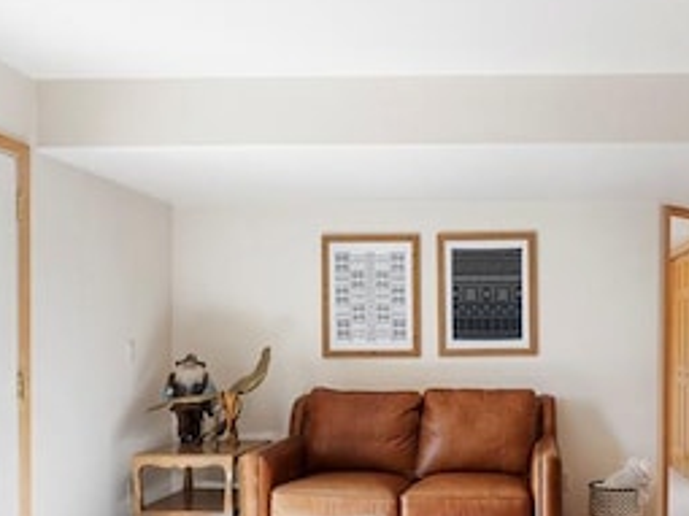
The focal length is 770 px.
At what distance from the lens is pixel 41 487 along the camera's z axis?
370cm

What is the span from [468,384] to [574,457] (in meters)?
0.79

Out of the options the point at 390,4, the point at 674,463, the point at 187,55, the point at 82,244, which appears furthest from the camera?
the point at 674,463

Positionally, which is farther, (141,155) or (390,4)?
(141,155)

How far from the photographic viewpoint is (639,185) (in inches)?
159

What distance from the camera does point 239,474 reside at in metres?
4.04

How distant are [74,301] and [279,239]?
52.0 inches

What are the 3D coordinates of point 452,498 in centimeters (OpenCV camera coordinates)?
(53, 117, 358)

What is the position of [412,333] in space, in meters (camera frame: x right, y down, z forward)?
(0.43, 0.47, 4.69)

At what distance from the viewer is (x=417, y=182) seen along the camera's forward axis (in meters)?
4.19

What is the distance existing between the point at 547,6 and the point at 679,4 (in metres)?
0.45

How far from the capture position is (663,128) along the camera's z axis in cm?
325

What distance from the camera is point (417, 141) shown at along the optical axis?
3462mm

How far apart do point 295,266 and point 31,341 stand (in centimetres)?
165

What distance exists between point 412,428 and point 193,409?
1226 mm

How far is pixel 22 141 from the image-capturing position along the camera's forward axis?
3.76 metres

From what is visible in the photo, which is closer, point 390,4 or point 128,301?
point 390,4

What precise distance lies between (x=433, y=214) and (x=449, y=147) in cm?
129

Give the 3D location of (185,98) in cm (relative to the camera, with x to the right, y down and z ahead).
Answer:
(-65, -67, 370)

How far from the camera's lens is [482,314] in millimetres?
4607

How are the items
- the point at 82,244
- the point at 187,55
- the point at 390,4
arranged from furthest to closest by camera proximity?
1. the point at 82,244
2. the point at 187,55
3. the point at 390,4

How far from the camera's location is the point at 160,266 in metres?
4.97
